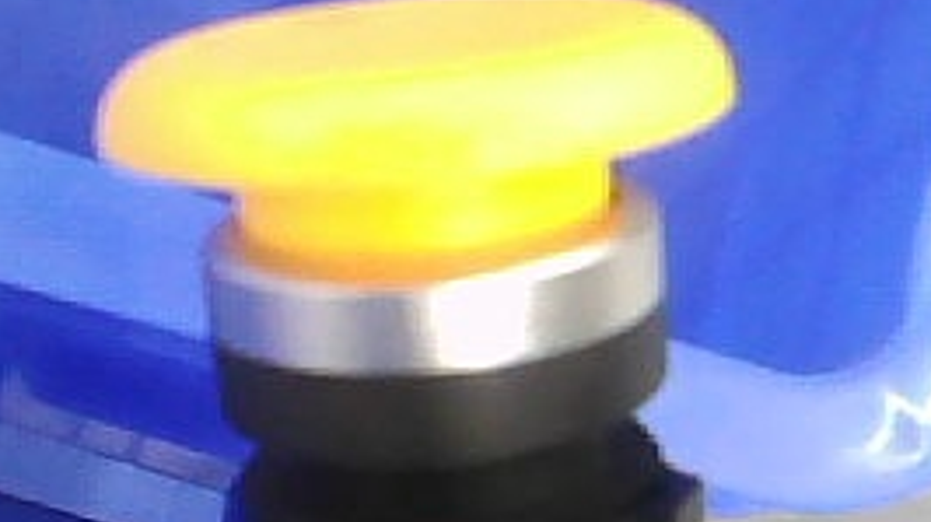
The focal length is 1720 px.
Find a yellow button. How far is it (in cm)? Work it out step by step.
Position in the image: (404, 138)
Edge pixels: (107, 154), (711, 119)
Apparent size = √((711 - 107)² + (154 - 119)²) = 605 px
Physical size ≈ 3.7 cm
Distance from the camera = focal length × physical size / apparent size = 1720 × 3.7 / 605 = 10.5 cm
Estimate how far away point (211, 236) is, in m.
0.11
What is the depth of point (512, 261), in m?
0.10
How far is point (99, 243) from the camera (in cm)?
19.2
